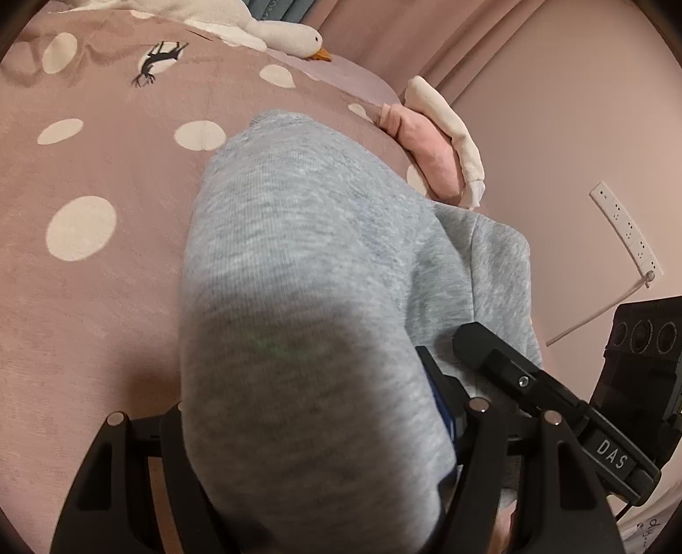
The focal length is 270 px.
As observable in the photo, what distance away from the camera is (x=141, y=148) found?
20.7cm

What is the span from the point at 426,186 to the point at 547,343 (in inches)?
29.83

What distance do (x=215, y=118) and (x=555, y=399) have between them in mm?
413

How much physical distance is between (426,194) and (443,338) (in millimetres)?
452

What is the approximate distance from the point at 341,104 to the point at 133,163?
387 millimetres

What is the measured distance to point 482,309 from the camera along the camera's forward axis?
0.414ft

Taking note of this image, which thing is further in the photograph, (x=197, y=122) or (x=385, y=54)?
(x=385, y=54)

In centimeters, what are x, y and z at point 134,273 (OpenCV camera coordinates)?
(-14.0, -0.3, 14.5)

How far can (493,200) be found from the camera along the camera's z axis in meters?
0.988

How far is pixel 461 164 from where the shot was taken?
44.8 cm

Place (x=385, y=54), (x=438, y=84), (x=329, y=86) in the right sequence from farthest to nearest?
(x=438, y=84)
(x=385, y=54)
(x=329, y=86)

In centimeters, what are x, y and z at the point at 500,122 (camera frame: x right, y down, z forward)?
(74.8, -72.8, 95.2)

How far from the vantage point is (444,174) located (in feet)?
1.527

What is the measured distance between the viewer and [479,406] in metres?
0.071

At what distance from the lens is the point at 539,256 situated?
0.816 meters

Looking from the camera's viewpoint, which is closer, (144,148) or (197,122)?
(144,148)

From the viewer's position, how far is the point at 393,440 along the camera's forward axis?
5.1cm
